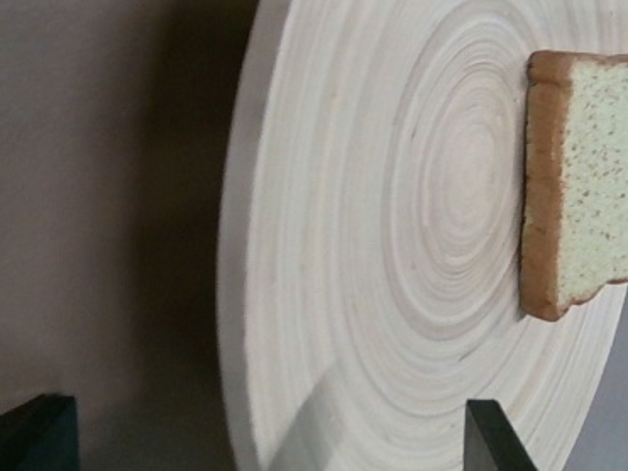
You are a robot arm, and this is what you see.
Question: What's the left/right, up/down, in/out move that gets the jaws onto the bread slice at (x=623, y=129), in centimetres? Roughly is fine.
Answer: right: 15 centimetres, up: 7 centimetres, forward: 13 centimetres

